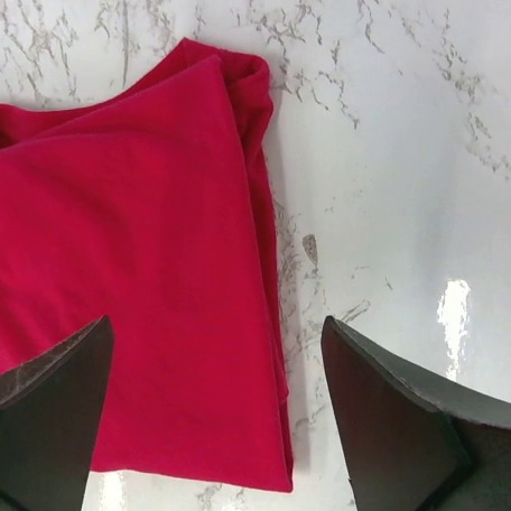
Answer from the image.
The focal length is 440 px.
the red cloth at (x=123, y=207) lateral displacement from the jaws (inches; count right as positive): -1.9
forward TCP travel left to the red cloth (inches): 3.7
